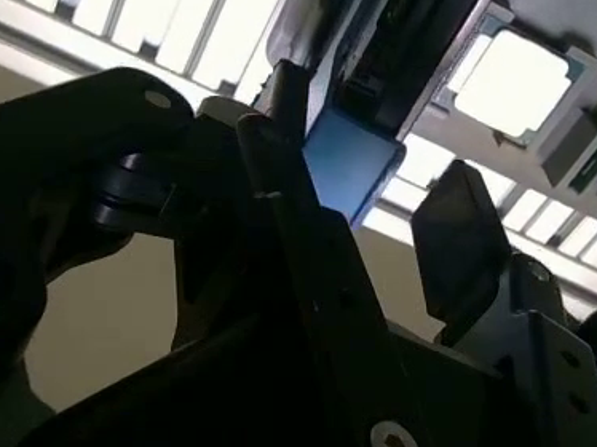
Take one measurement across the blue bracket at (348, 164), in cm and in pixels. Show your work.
Actual size ~ 2.0 cm
Endpoints: (308, 137), (380, 187)
Size in the image = sqrt((380 - 308)**2 + (187 - 137)**2) = 88 px
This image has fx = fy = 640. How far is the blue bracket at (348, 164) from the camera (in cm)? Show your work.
Distance = focal length * actual size / size in the image = 640 * 2.0 / 88 = 14.5 cm
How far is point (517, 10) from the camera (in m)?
0.273
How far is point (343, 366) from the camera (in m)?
0.073
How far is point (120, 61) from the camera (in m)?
0.300
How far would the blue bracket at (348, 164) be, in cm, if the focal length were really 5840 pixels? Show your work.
Distance = focal length * actual size / size in the image = 5840 * 2.0 / 88 = 132.7 cm
